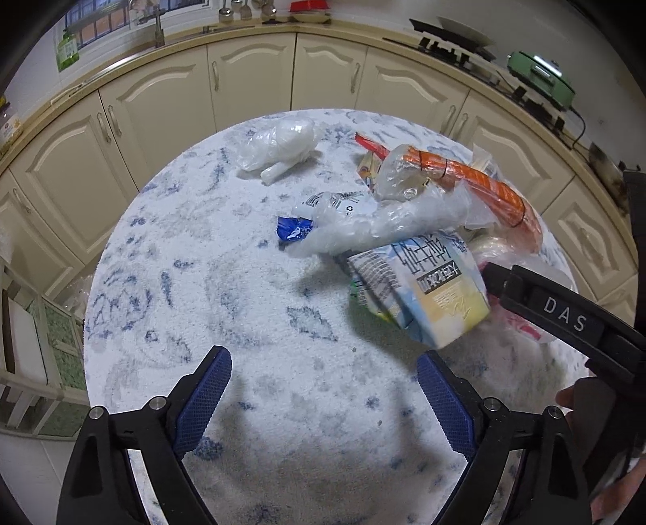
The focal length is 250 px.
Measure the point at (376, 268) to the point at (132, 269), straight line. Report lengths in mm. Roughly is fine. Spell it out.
one hundred eighty-four millimetres
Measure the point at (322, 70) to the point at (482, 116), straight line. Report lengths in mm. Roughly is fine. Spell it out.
six hundred eighty-nine millimetres
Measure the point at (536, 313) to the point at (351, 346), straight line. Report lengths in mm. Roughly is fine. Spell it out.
one hundred eleven millimetres
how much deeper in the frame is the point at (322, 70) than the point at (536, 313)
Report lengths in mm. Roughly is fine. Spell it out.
six hundred ninety-eight millimetres
